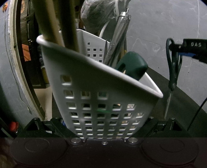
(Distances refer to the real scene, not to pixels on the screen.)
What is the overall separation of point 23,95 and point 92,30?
0.809 meters

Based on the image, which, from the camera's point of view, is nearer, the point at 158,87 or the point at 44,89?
the point at 158,87

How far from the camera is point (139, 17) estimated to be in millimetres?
453

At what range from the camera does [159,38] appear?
0.400 metres

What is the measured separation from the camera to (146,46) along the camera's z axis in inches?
19.62

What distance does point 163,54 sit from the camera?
41.5cm

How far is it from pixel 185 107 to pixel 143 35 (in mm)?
467

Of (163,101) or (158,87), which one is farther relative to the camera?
(158,87)

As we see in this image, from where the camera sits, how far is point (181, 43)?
0.300 meters

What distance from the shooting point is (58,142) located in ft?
0.169

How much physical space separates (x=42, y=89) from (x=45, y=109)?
0.517 m

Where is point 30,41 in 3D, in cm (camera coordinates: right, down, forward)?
(-108.3, -71.3, 97.1)

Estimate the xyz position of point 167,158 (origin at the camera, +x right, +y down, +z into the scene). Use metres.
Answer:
(0.034, 0.038, 0.036)

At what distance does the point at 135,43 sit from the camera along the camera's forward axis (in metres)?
0.572

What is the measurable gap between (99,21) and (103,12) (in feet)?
0.241

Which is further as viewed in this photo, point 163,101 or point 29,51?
point 29,51

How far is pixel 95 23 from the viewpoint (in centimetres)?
53.0
